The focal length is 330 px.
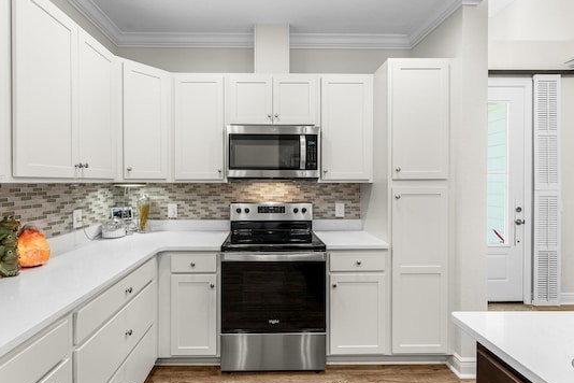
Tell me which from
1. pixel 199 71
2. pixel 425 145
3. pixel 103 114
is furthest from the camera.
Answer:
pixel 199 71

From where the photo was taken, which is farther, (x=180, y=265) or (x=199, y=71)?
(x=199, y=71)

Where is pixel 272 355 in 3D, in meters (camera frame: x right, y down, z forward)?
(-0.11, 1.16, 2.38)

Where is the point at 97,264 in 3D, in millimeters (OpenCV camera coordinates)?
(-1051, 401, 1808)

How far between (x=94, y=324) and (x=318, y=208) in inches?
80.9

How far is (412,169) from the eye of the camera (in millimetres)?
2487

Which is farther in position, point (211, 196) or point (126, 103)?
point (211, 196)

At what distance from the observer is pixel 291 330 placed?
7.87ft

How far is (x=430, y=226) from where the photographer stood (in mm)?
2500

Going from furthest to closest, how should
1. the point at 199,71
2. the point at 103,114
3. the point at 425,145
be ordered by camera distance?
1. the point at 199,71
2. the point at 425,145
3. the point at 103,114

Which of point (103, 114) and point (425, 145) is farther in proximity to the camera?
point (425, 145)

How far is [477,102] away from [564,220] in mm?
2368

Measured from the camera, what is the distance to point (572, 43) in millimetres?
3467

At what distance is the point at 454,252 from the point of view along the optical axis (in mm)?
2487

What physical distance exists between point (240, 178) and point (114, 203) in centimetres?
122

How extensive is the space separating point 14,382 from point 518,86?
14.9 feet

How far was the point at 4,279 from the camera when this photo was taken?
1.50 meters

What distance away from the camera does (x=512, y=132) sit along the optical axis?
143 inches

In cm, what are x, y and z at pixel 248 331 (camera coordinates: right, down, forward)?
(-27, 100, 238)

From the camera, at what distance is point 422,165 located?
2490mm

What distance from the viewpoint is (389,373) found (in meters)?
2.46

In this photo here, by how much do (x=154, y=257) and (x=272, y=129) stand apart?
1.29 m

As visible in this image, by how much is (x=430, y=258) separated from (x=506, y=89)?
2.32 meters
